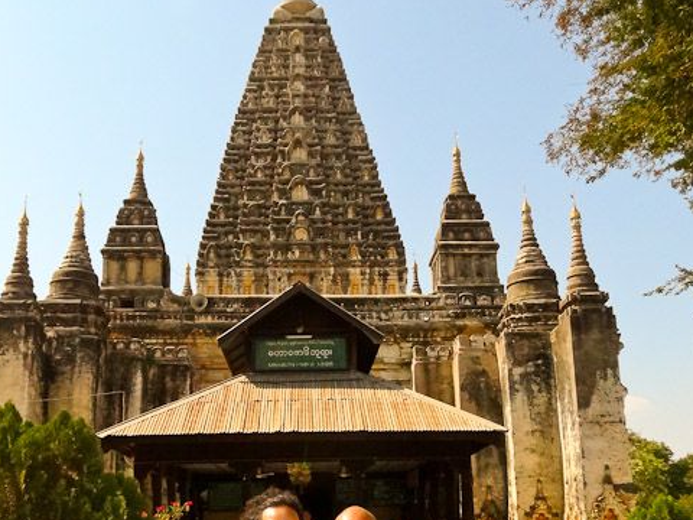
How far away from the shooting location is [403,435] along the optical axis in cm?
1317

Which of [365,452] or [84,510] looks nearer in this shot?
[84,510]

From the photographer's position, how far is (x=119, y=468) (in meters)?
18.4

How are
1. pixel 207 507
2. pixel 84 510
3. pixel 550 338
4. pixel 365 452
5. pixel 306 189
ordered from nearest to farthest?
pixel 84 510
pixel 365 452
pixel 207 507
pixel 550 338
pixel 306 189

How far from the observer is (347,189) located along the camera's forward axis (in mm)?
32414

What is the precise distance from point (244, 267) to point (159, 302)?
22.4 feet

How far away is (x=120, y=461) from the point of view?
18.7 m

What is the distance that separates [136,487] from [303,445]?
7185 millimetres

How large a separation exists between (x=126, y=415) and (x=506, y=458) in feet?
34.0

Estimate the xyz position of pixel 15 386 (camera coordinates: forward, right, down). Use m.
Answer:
(18.14, -8.62, 3.26)

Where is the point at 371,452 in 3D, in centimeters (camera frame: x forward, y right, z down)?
(1399, 49, 375)

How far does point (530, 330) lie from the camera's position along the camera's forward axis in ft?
65.4

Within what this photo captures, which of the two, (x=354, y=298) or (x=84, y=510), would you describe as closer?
(x=84, y=510)

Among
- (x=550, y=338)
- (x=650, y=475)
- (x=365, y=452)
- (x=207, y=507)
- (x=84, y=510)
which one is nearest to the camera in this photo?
(x=84, y=510)

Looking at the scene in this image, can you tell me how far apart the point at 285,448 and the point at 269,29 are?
28532 millimetres

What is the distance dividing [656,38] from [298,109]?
27024mm

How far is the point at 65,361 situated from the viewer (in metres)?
19.0

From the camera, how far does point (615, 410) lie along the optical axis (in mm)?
17970

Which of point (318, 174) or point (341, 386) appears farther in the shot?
point (318, 174)

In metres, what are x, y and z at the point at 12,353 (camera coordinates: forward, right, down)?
(18.45, -8.81, 2.43)

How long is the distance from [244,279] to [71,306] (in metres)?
10.4

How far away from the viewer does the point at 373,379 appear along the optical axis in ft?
51.2

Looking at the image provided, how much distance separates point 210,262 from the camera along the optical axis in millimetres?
29827
